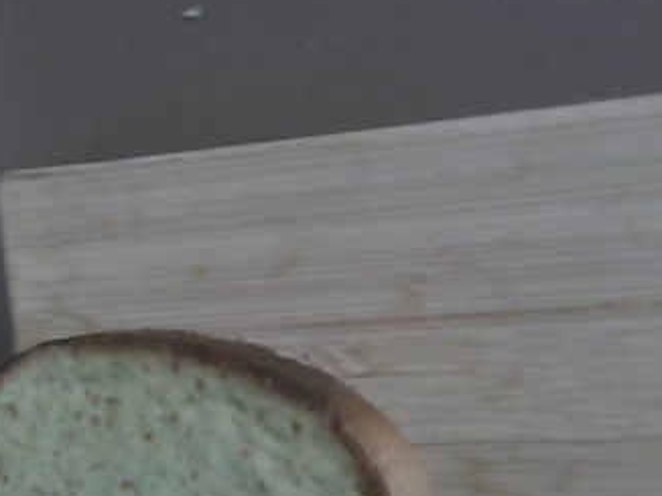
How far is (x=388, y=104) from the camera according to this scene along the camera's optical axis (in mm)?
209

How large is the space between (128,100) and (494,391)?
4.20 inches

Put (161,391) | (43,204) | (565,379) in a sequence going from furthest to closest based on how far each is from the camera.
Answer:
(43,204) > (565,379) > (161,391)

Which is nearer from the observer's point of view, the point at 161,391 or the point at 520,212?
the point at 161,391

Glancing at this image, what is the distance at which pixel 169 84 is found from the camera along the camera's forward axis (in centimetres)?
21.9

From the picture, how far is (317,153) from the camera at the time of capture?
0.648ft

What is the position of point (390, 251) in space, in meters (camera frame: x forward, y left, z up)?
(0.194, -0.012, -0.001)

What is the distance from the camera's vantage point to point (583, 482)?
0.186m

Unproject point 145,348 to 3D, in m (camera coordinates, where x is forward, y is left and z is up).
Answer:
(0.127, 0.026, -0.014)

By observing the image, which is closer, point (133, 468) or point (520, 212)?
point (133, 468)

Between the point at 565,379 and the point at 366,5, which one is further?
the point at 366,5

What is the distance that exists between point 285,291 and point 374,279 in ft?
0.063

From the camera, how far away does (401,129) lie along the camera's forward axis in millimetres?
195

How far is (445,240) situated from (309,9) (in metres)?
0.062

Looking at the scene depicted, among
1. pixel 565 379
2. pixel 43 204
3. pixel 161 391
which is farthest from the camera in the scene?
pixel 43 204

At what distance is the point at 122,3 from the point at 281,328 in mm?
86

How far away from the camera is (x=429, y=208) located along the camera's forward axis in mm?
193

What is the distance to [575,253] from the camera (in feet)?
0.617

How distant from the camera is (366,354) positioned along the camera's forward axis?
19.4 centimetres

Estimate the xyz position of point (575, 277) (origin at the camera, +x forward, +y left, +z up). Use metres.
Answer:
(0.188, -0.048, -0.006)

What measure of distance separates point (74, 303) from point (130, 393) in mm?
83

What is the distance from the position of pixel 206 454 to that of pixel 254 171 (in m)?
0.089

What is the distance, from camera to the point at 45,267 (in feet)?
0.680
